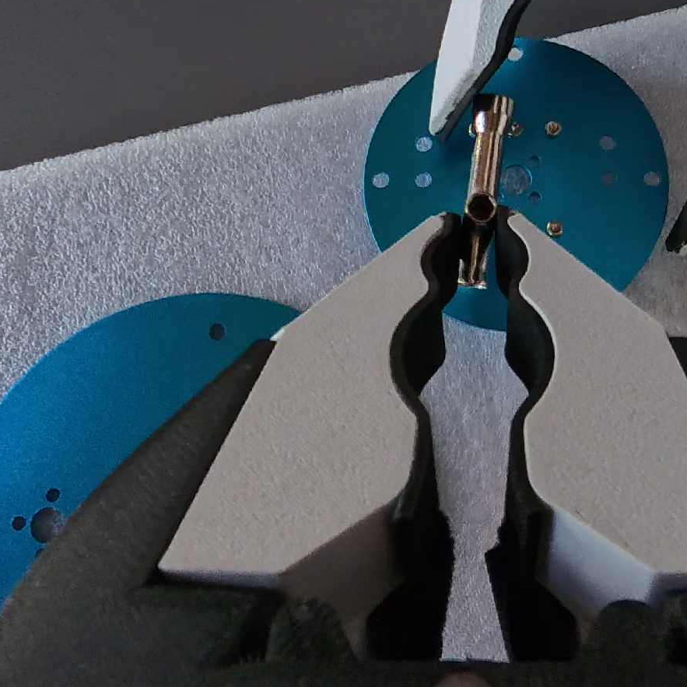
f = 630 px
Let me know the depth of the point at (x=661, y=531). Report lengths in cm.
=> 6.4 centimetres
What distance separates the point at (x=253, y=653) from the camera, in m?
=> 0.068 metres
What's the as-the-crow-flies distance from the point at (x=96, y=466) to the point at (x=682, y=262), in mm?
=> 164 millimetres
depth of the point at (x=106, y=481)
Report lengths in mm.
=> 85 millimetres
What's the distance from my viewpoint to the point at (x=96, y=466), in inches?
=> 7.2 inches
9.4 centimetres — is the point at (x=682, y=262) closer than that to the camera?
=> no
